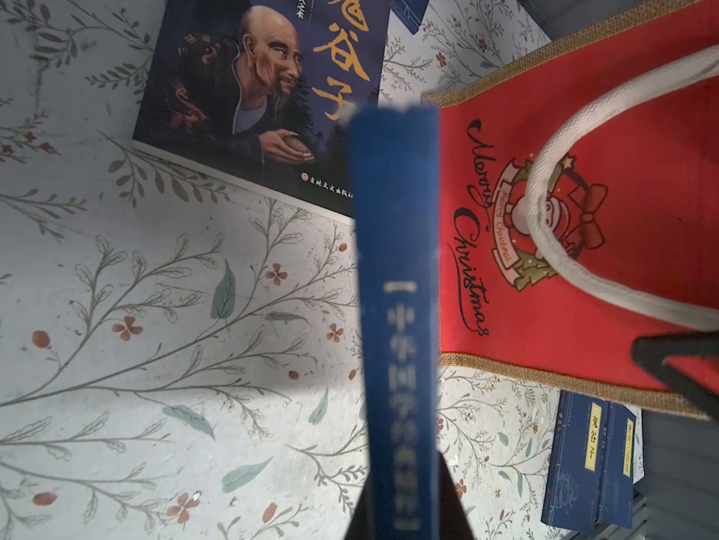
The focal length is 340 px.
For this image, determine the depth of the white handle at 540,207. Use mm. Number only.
243

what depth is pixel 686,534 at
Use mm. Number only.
568

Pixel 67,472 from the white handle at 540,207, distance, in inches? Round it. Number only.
12

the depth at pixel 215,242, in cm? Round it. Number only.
23

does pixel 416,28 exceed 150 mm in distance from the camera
yes

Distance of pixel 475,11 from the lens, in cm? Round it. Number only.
40

